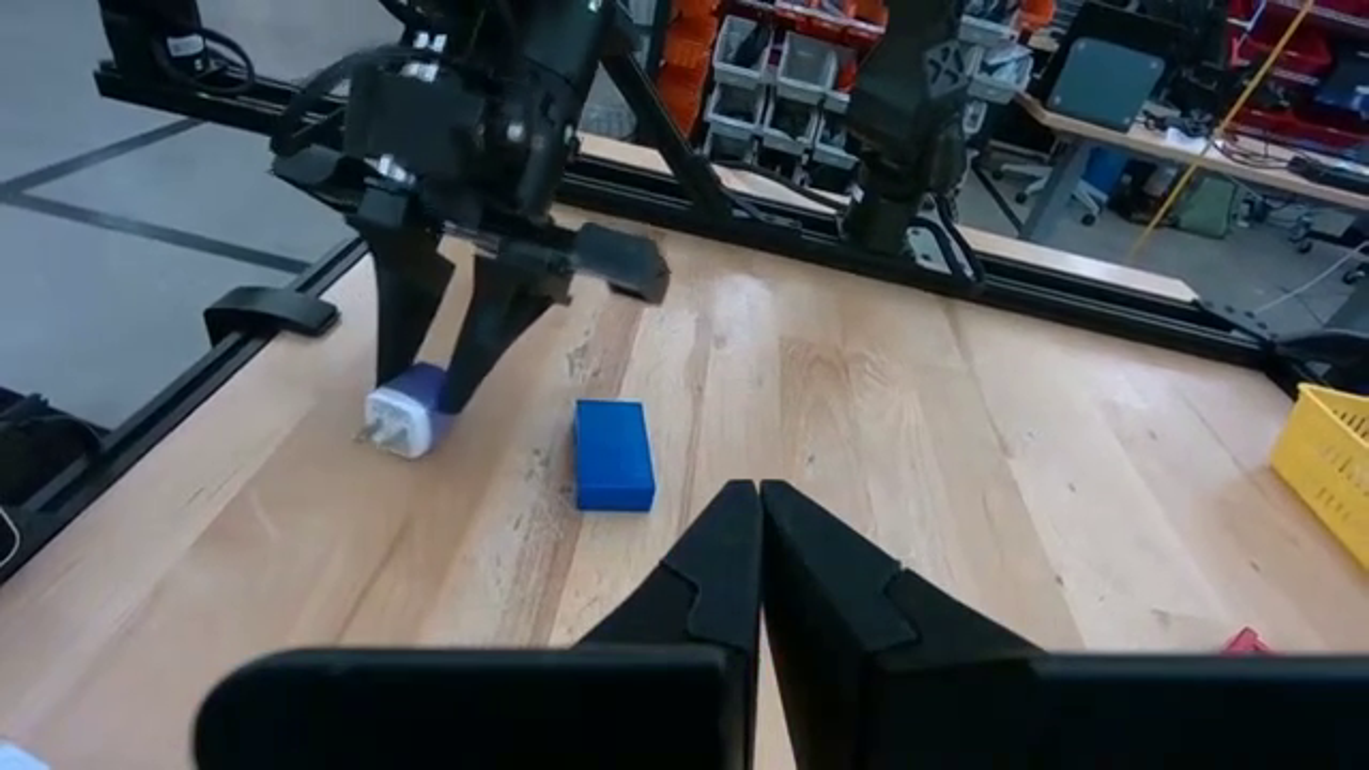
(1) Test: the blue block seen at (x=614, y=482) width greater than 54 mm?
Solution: No.
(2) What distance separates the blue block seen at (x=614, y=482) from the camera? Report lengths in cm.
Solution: 30.7 cm from the camera.
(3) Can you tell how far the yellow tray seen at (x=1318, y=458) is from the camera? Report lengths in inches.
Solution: Somewhere near 17.1 in.
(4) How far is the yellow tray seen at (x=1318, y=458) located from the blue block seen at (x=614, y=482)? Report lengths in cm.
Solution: ~45.0 cm
